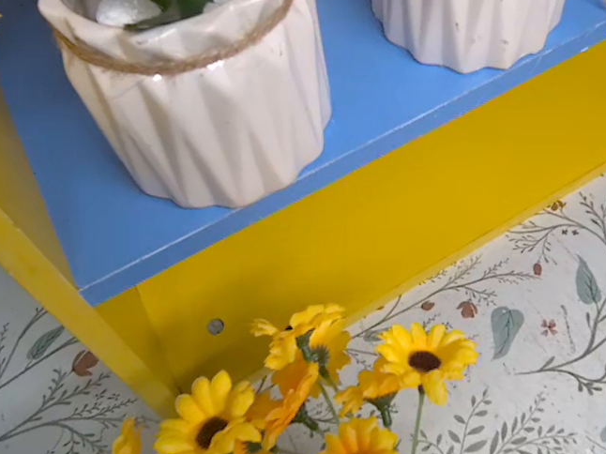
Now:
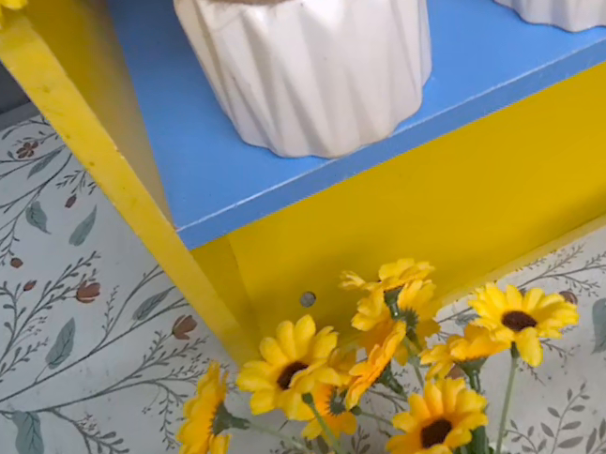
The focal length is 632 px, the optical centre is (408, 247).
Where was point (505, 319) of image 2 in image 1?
[411, 360]
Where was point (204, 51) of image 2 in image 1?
[98, 112]
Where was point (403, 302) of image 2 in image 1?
[314, 342]
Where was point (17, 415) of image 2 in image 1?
out of view
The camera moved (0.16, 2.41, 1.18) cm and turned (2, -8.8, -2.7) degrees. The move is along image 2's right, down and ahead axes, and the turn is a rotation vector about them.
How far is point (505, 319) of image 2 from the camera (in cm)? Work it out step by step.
Match in image 1: (411, 360)
Lens distortion: small, but non-square pixels can throw off triangulation
Estimated depth ≈ 20.7 cm
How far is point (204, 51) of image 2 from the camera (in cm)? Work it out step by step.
Match in image 1: (98, 112)
Lens distortion: small, but non-square pixels can throw off triangulation
Estimated depth ≈ 21.6 cm
